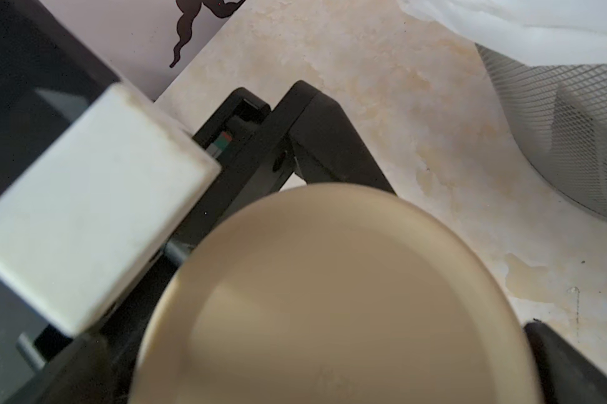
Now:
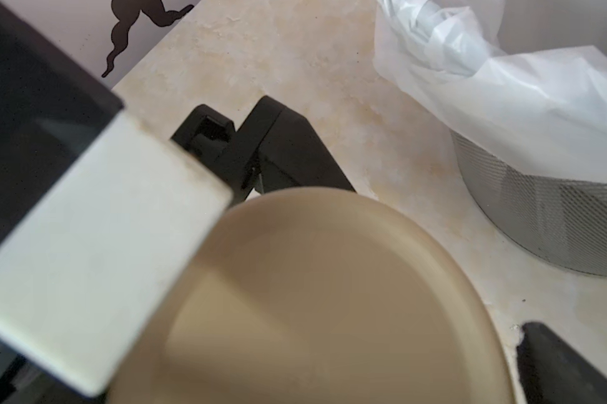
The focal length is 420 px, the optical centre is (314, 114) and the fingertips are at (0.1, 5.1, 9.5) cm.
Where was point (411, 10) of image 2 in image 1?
out of view
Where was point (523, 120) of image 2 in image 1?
out of view
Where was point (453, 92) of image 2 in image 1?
out of view
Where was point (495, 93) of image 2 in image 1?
out of view
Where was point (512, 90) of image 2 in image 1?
out of view
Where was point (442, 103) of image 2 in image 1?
[446, 7]
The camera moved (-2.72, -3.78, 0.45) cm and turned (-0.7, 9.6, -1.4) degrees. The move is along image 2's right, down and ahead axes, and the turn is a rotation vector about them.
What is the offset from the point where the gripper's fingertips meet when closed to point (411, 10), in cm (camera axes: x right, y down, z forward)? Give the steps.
In image 1: out of view, so can't triangulate
Depth: about 15.4 cm
Right of the camera: about 3.5 cm
Down from the camera: about -3.5 cm
From the fingertips = (right, down, depth) - fingertips = (3.5, -3.5, 15.4) - (0.1, 5.1, 9.5) = (3.4, -8.6, 5.9) cm
Between the fingers? no
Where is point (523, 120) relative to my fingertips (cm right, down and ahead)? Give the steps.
In image 1: out of view, so can't triangulate
Depth: about 13.0 cm
Right of the camera = (x - centre x) * depth / focal length = (523 - 314) * 13.0 / 420 = 6.5 cm
Down from the camera = (y - centre y) * depth / focal length = (120 - 114) * 13.0 / 420 = 0.2 cm
From the fingertips = (right, down, depth) - fingertips = (6.5, 0.2, 13.0) - (0.1, 5.1, 9.5) = (6.4, -4.9, 3.5) cm
Between the fingers? no
